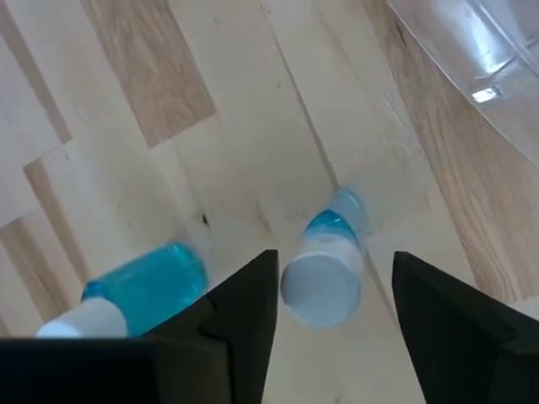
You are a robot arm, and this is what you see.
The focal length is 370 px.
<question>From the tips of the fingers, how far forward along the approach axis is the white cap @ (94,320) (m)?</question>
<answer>about 0.013 meters</answer>
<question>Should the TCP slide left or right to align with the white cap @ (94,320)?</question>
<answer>left</answer>
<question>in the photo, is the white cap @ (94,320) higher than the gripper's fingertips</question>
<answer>no</answer>
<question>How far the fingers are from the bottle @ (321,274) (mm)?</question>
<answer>about 12 millimeters</answer>
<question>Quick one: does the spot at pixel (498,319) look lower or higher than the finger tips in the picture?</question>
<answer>lower</answer>
